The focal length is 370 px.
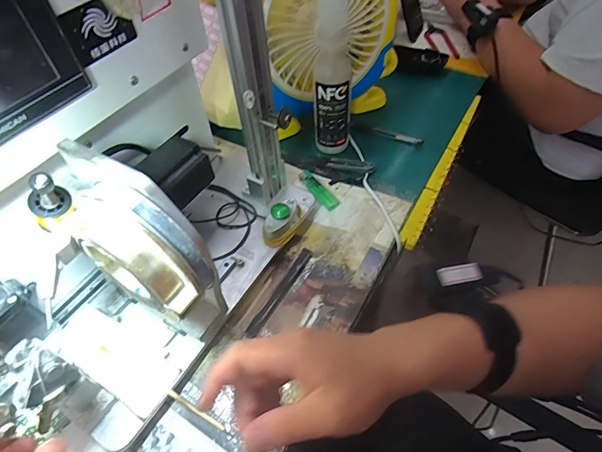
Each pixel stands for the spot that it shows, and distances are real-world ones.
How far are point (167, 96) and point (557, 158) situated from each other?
773 millimetres

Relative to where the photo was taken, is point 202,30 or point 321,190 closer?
point 202,30

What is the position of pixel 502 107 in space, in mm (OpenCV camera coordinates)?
(408, -240, 754)

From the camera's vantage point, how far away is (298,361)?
0.246 m

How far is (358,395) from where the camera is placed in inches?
9.66

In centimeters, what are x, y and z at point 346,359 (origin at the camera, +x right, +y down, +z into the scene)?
(3.1, 9.2, 25.4)

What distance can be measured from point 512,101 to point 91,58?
2.361 feet

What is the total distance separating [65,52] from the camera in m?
0.278

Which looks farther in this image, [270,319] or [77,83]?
[270,319]

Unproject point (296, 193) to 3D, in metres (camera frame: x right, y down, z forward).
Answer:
(-0.005, -0.043, 0.501)

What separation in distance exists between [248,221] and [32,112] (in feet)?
0.805

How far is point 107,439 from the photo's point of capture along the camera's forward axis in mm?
331

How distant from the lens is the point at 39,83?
0.273 m

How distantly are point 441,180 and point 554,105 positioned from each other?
0.319m

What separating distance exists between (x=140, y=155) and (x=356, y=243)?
26.9cm

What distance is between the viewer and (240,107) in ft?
1.258

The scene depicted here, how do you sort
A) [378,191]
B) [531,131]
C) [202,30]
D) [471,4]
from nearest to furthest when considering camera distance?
1. [202,30]
2. [378,191]
3. [471,4]
4. [531,131]

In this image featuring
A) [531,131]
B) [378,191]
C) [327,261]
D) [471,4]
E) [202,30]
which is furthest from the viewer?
[531,131]

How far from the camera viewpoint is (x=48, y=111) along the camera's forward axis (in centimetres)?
28.6

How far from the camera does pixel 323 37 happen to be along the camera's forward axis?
446 millimetres

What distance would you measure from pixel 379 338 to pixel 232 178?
0.318 m

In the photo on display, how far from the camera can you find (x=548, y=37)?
2.169ft

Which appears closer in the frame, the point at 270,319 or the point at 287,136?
the point at 270,319
